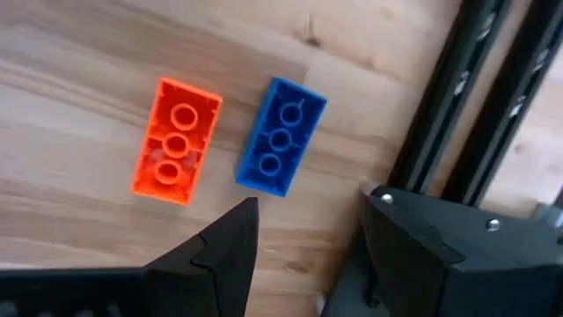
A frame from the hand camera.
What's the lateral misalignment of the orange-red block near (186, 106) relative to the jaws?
left 6.3 cm
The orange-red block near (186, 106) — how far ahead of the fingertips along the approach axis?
5.3 cm
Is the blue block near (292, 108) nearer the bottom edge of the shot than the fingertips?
no
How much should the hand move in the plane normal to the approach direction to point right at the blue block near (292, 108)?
left 0.8 cm, then up 2.5 cm
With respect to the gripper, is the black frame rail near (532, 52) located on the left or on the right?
right
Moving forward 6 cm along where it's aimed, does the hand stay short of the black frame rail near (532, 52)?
yes
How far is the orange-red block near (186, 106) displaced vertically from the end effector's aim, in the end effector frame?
up 2.9 cm
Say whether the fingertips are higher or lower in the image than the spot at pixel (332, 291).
higher
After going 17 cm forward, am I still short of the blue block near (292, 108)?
no
